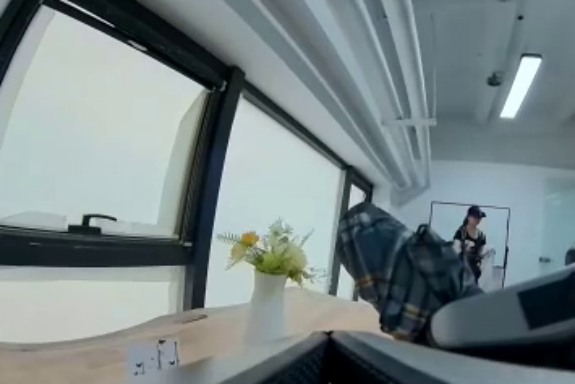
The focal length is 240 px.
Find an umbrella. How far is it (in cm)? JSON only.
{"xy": [394, 271], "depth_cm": 15.4}
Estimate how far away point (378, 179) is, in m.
2.826
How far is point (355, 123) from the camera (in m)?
1.783
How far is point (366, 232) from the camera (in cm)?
18.0
